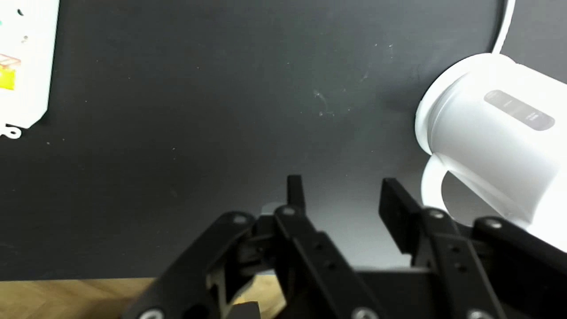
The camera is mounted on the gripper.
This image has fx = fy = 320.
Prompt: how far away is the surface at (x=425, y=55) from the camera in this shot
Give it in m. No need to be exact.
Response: 0.35 m.

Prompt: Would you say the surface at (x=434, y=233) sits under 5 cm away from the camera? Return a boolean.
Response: False

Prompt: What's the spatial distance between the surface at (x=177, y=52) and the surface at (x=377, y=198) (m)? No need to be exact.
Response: 0.32 m.

